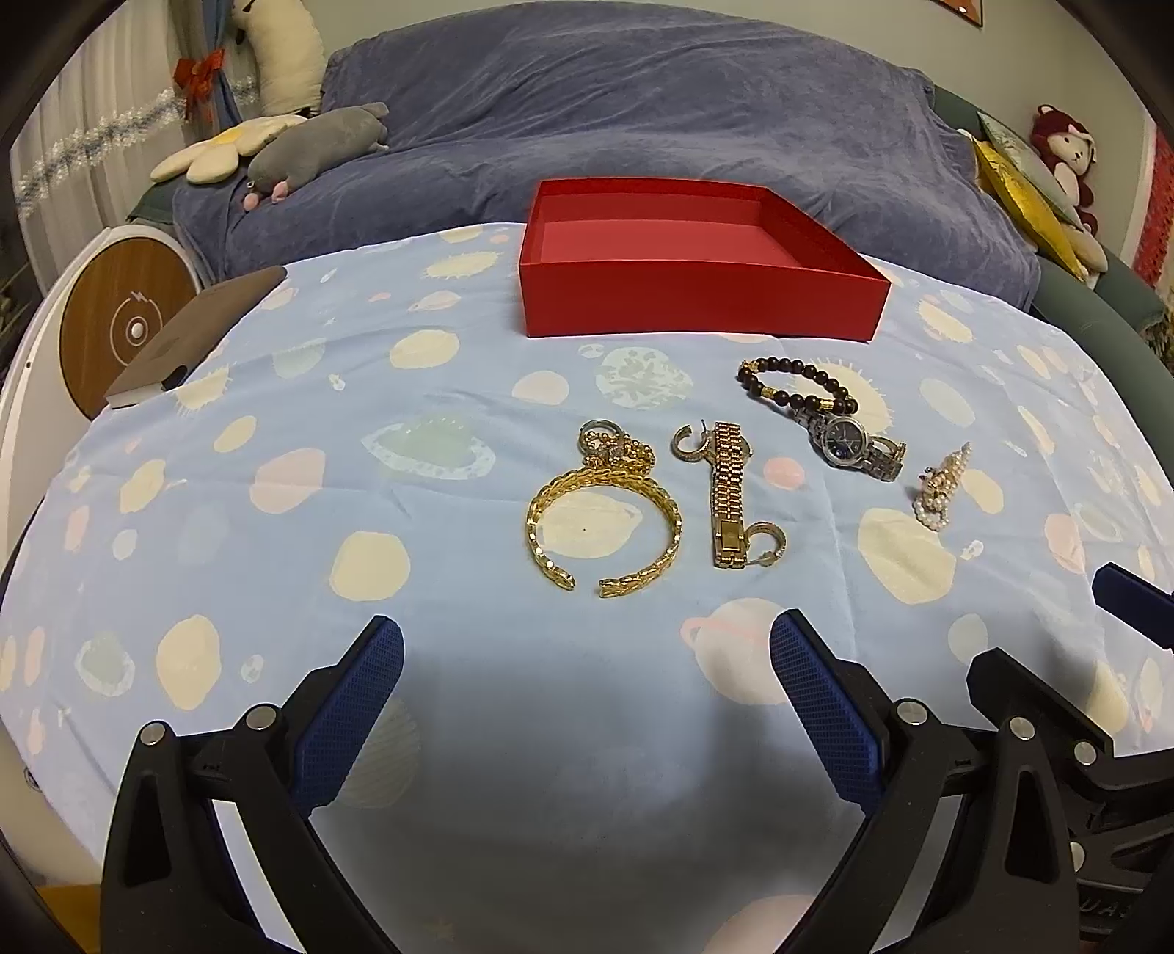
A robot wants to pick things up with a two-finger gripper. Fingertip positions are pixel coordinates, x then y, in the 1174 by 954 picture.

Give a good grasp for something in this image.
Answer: [[928, 454], [970, 488]]

